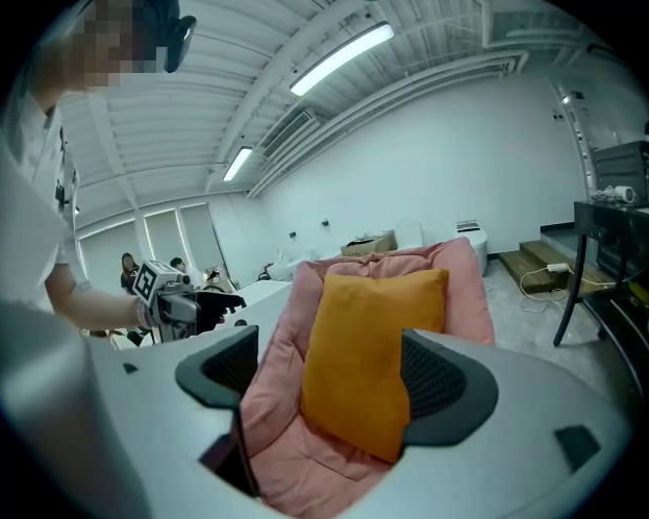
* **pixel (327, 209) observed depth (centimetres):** 303.8
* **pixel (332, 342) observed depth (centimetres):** 38.9
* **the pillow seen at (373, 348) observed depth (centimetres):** 32.0
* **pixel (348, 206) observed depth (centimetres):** 273.3
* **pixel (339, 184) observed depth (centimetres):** 269.7
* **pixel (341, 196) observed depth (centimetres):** 275.1
